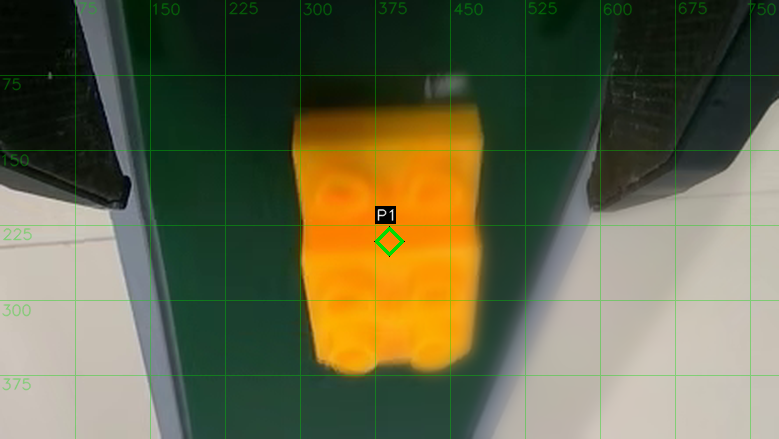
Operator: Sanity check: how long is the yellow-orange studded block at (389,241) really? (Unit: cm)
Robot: Roughly 5 centimeters
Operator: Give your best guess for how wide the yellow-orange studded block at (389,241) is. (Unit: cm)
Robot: Roughly 3 centimeters
